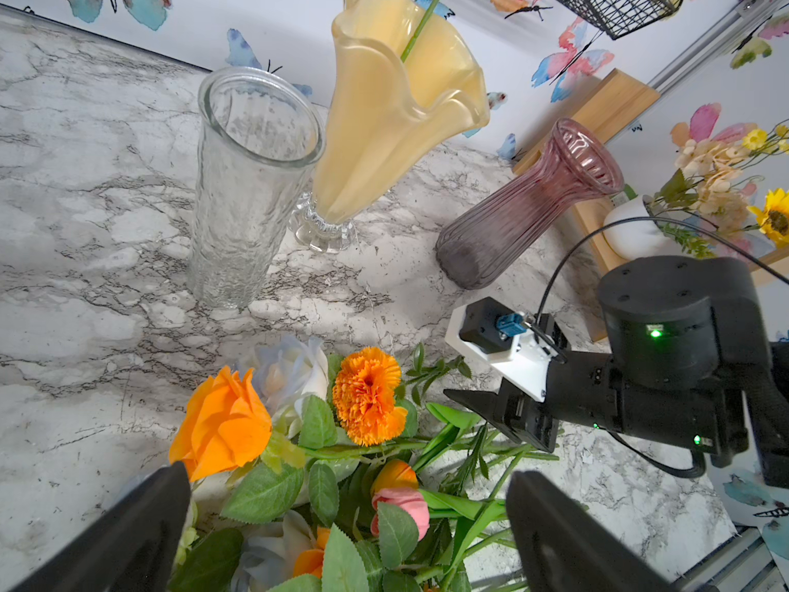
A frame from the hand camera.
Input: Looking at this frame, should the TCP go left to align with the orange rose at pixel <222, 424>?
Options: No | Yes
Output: Yes
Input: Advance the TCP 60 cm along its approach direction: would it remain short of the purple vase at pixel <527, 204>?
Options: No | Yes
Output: No
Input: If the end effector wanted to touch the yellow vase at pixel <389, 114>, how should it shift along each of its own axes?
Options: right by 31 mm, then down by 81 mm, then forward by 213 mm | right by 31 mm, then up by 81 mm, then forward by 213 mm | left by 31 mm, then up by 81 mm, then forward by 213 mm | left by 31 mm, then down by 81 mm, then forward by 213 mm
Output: right by 31 mm, then up by 81 mm, then forward by 213 mm
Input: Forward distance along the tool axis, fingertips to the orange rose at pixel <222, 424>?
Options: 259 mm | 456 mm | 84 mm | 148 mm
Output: 84 mm
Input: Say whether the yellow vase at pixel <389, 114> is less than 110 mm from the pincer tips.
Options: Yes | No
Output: No
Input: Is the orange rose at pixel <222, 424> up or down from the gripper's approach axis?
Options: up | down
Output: down
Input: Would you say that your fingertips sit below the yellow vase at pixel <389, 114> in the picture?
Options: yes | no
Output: yes
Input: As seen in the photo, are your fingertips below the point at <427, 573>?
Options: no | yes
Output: no
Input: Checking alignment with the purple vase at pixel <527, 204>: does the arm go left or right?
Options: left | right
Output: right
